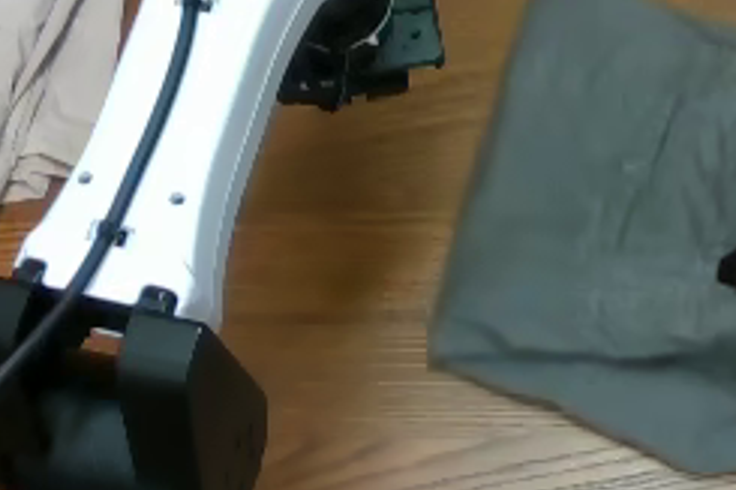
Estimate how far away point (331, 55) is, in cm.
69.7
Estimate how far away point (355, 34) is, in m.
0.682
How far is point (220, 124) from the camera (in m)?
0.500
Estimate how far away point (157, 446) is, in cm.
48.5
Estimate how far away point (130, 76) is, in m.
0.503
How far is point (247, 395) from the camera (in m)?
0.529
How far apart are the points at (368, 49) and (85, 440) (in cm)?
26.9
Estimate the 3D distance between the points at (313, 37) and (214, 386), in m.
0.246
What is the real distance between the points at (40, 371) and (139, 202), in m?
0.091
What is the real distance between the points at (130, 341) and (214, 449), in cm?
6.1
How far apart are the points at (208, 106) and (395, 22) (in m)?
0.232
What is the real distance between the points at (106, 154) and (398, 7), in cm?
25.8
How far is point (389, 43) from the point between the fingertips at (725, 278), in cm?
27.7
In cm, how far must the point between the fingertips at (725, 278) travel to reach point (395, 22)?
27.8
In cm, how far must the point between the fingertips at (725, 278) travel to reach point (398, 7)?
28.0
